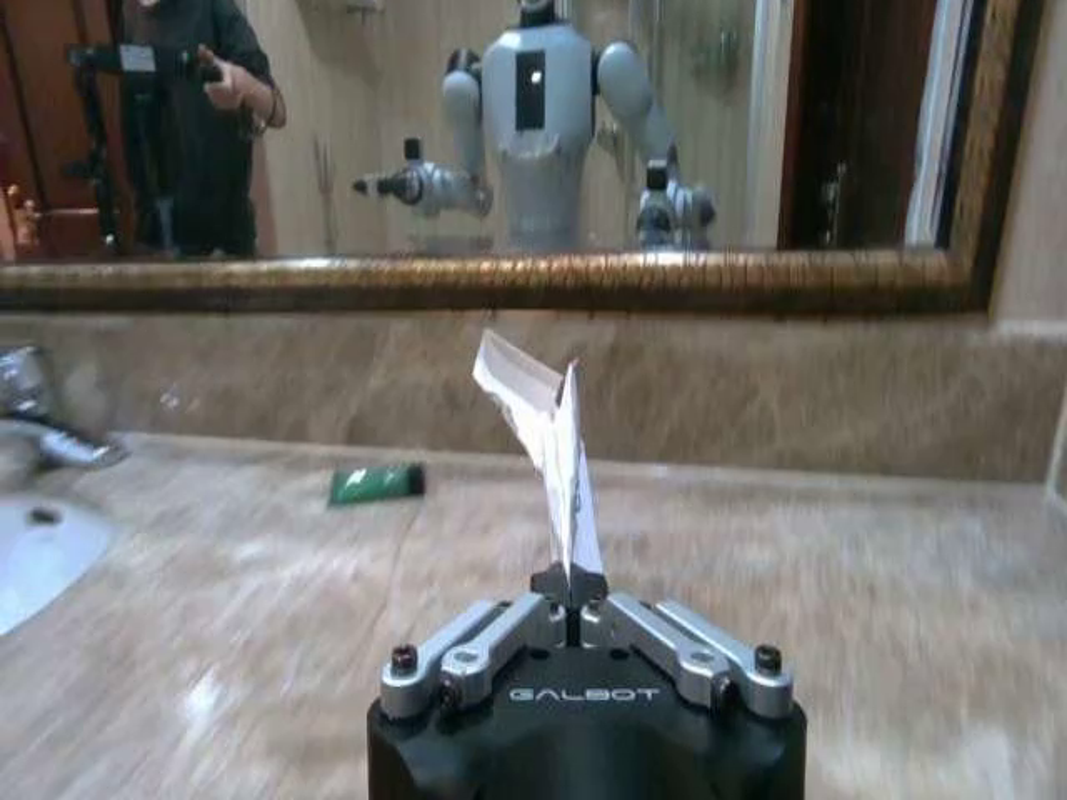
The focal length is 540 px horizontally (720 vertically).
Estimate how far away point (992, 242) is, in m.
0.49
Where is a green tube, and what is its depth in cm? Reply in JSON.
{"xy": [369, 484], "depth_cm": 57.0}
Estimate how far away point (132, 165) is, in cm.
143.4
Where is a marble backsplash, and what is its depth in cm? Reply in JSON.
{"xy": [884, 399], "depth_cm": 53.7}
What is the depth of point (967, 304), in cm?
50.7
